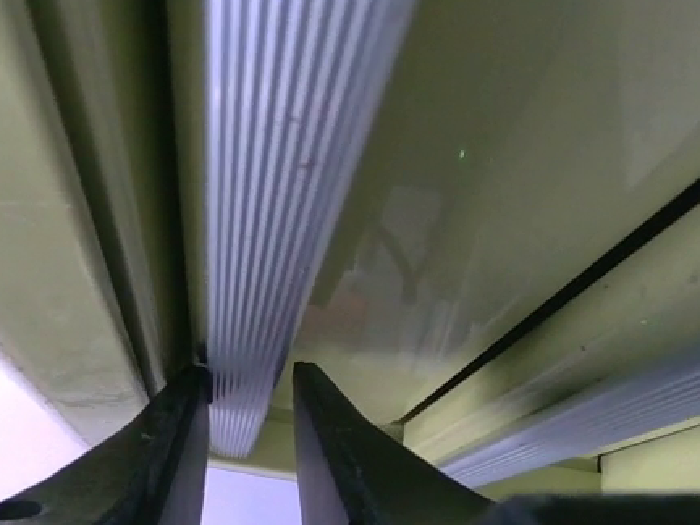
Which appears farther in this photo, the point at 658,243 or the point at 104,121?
the point at 658,243

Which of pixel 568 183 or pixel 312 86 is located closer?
pixel 312 86

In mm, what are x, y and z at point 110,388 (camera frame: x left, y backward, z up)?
(48, -134, -25)

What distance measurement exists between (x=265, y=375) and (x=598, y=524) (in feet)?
0.340

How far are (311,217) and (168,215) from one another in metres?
0.023

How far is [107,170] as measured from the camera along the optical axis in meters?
0.076

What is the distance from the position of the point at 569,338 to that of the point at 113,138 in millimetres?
89

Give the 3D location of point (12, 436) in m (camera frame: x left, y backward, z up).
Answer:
(0.266, -0.514, -0.137)

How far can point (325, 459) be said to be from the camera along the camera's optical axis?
0.097 metres

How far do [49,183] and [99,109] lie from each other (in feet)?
0.037

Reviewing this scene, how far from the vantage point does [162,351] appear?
4.83 inches

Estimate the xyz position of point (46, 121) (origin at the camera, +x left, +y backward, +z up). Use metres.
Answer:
(0.030, -0.065, 0.014)

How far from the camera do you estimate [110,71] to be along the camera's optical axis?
0.065 meters

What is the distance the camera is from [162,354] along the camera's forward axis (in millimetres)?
124

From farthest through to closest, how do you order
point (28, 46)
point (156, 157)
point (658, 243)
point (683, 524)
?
point (658, 243) → point (156, 157) → point (28, 46) → point (683, 524)

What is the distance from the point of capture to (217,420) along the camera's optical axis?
168 millimetres

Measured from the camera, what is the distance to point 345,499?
77 mm

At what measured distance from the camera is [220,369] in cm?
13.4

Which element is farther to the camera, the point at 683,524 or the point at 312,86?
the point at 312,86

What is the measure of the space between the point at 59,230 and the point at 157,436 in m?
0.033

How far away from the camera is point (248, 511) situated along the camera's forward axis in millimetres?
547

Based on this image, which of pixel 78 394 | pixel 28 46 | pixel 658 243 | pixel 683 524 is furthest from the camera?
pixel 78 394

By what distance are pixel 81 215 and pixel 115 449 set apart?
3.3 cm
